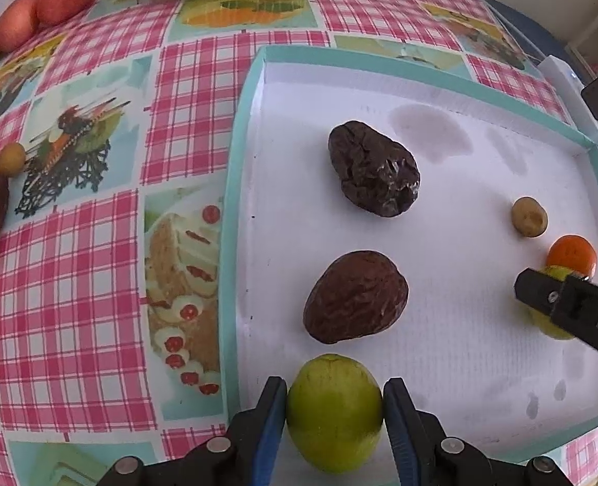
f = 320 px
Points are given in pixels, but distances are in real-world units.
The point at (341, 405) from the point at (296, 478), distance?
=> 2.2in.
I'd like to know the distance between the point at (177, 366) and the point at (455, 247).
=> 6.1in.
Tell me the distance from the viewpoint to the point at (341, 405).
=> 3.8in.
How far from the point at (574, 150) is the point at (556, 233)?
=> 4.3in.
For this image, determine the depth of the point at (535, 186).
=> 7.3in.
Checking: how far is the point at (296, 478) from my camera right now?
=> 4.5in.
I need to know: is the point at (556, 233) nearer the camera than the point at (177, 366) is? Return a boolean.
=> False
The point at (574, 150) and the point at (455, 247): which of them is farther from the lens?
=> The point at (574, 150).
